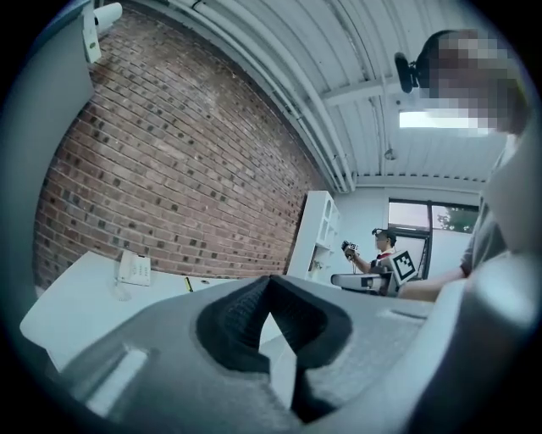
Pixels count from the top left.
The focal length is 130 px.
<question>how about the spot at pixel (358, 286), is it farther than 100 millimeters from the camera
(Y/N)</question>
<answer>Y</answer>
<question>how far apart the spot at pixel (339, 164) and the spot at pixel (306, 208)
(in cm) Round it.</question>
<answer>120</answer>
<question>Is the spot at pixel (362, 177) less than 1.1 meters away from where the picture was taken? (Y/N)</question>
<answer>N</answer>
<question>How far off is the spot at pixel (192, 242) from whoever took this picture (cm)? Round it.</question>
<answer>76</answer>
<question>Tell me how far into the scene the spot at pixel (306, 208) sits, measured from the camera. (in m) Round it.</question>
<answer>1.62</answer>
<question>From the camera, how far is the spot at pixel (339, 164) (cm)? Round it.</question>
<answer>204</answer>
